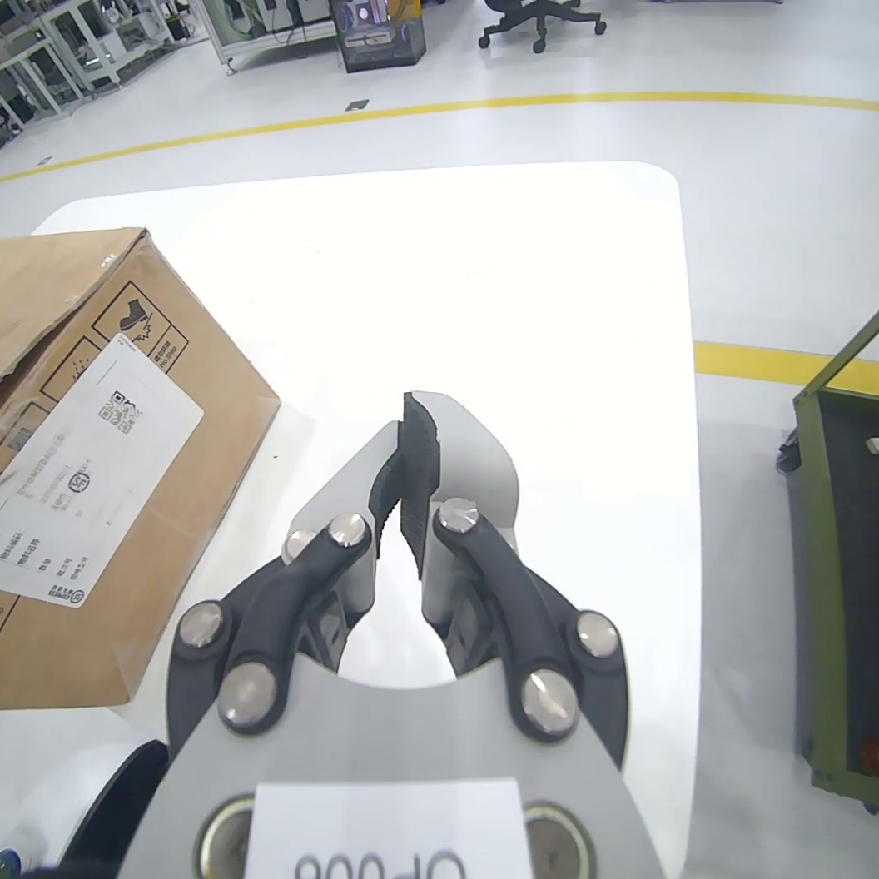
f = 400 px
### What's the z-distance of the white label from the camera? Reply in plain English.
Close to 188 millimeters.

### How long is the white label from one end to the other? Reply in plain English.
131 millimeters or so.

